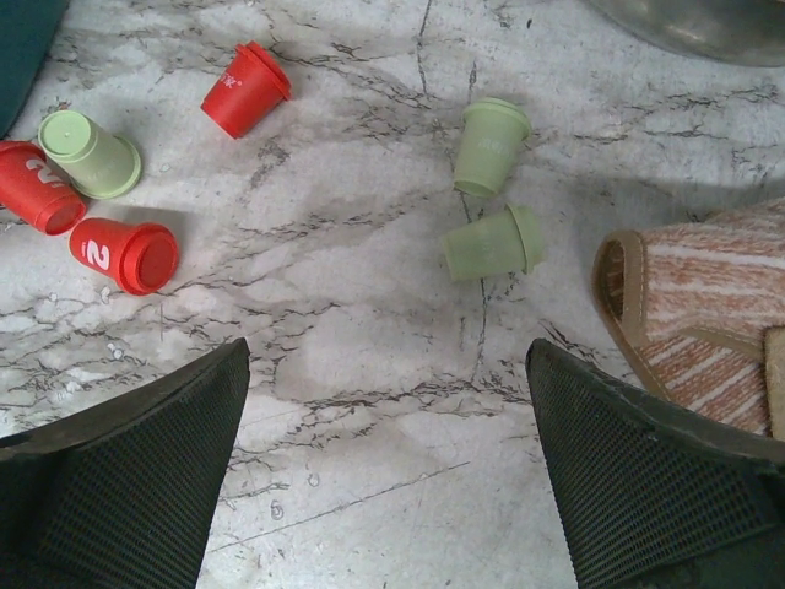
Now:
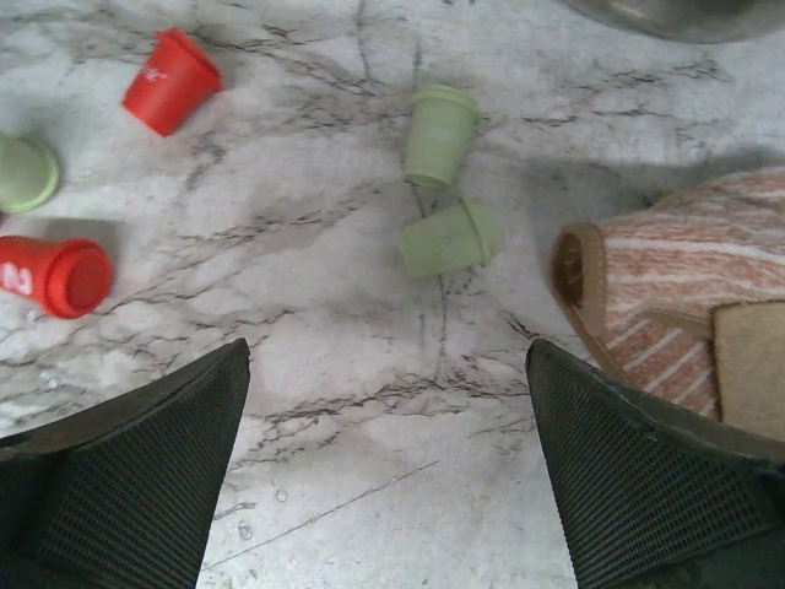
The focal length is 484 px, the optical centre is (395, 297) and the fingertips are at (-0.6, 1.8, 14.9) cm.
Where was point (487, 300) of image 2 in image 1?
[528, 307]
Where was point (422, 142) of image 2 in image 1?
[471, 152]
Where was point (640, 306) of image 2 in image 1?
[684, 318]
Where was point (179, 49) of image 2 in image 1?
[255, 61]
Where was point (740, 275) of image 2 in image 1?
out of view
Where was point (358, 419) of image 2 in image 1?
[393, 413]
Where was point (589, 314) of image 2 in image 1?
[629, 322]
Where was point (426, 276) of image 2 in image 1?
[468, 279]
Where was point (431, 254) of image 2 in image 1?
[474, 257]
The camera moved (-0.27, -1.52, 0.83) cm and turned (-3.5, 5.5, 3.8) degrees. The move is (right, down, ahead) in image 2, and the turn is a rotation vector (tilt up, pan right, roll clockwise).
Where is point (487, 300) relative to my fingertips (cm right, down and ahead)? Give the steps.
In image 1: (528, 307)
Lens distortion: small
Without the rotation = (528, 307) rotated by (3.5, -5.5, -3.8) degrees = (479, 270)
Parallax in y = 270 − 300 = -30 px
Pixels from centre = 270 − 297 = -27 px
Depth = (focal length × move down − pixels from centre × move ahead) ÷ parallax = (484 × (-1.52) − (-27) × 0.83) ÷ (-30) = (-735.68 − (-22.41)) ÷ (-30) = -713.27 ÷ (-30) = 23.8 cm
Right of the camera = (x − centre x) × depth ÷ focal length = (487 − 395) × 23.8 ÷ 484 = 4.5 cm
Down from the camera = (y − centre y) × depth ÷ focal length = (300 − 297) × 23.8 ÷ 484 = 0.1 cm
From the fingertips = (right, down, depth) − fingertips = (4.5, 0.1, 23.8) − (-0.6, 1.8, 14.9) = (5.1, -1.7, 8.9) cm
Between the fingers? no
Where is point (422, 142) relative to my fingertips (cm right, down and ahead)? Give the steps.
In image 1: (471, 152)
Lens distortion: small
Without the rotation = (471, 152) rotated by (3.5, -5.5, -3.8) degrees = (414, 117)
Parallax in y = 117 − 142 = -25 px
Pixels from centre = 117 − 297 = -180 px
Depth = (focal length × move down − pixels from centre × move ahead) ÷ parallax = (484 × (-1.52) − (-180) × 0.83) ÷ (-25) = (-735.68 − (-149.4)) ÷ (-25) = -586.28 ÷ (-25) = 23.5 cm
Right of the camera = (x − centre x) × depth ÷ focal length = (422 − 395) × 23.5 ÷ 484 = 1.3 cm
Down from the camera = (y − centre y) × depth ÷ focal length = (142 − 297) × 23.5 ÷ 484 = -7.5 cm
From the fingertips = (right, down, depth) − fingertips = (1.3, -7.5, 23.5) − (-0.6, 1.8, 14.9) = (1.9, -9.3, 8.6) cm
Between the fingers? no
